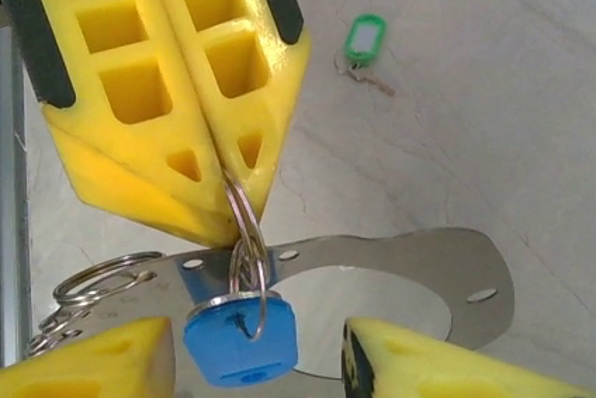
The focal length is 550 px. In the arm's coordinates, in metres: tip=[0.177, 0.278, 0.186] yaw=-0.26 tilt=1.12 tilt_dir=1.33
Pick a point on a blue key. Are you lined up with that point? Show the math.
Blue key: pixel (242, 343)
Going straight down, the gripper lands at: (262, 367)
Gap right in the image ~ -0.004 m
Gap up in the image ~ 0.004 m
Image right, in the arm's axes = (cos(yaw), sin(yaw)) = (cos(-0.26), sin(-0.26)) = (0.966, -0.257)
Image up, in the arm's axes = (-sin(yaw), cos(yaw)) = (0.257, 0.966)
Move = gap right * image right + gap up * image up = -0.004 * (0.966, -0.257) + 0.004 * (0.257, 0.966) = (-0.003, 0.005) m
New position = tip + move = (0.177, 0.278) + (-0.003, 0.005) = (0.174, 0.283) m
Distance to move = sqrt((-0.003)**2 + 0.005**2) = 0.006 m
Lined up (within 0.02 m)? 0.006 < 0.02, so yes
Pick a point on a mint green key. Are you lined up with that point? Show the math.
Mint green key: pixel (366, 41)
Going straight down, the gripper lands at: (262, 367)
Gap right in the image ~ 0.066 m
Gap up in the image ~ 0.249 m
Image right, in the arm's axes = (cos(yaw), sin(yaw)) = (cos(-0.26), sin(-0.26)) = (0.966, -0.257)
Image up, in the arm's axes = (-sin(yaw), cos(yaw)) = (0.257, 0.966)
Move = gap right * image right + gap up * image up = 0.066 * (0.966, -0.257) + 0.249 * (0.257, 0.966) = (0.128, 0.224) m
New position = tip + move = (0.177, 0.278) + (0.128, 0.224) = (0.305, 0.502) m
Distance to move = sqrt(0.128**2 + 0.224**2) = 0.258 m
Lined up (within 0.02 m)? 0.258 >= 0.02, so no
